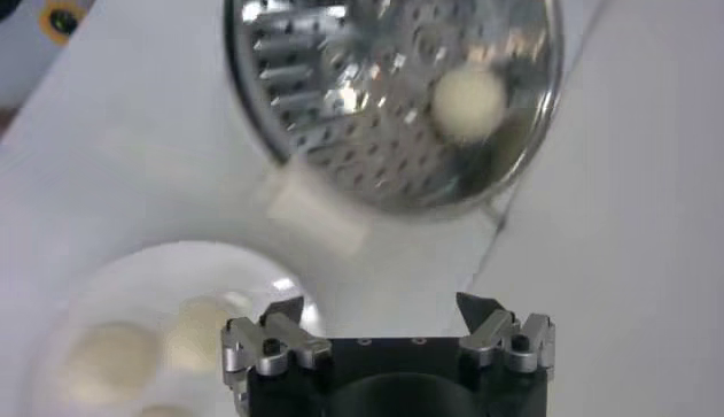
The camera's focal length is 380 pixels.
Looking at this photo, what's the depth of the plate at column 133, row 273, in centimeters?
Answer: roughly 39.5 cm
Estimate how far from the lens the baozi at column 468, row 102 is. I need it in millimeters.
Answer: roughly 355 mm
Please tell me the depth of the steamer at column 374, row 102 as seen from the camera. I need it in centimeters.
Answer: roughly 35.8 cm
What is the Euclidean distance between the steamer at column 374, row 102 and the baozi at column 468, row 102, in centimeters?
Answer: roughly 8.8 cm
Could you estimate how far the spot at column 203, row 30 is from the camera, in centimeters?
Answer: roughly 42.8 cm
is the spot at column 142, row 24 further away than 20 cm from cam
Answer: yes
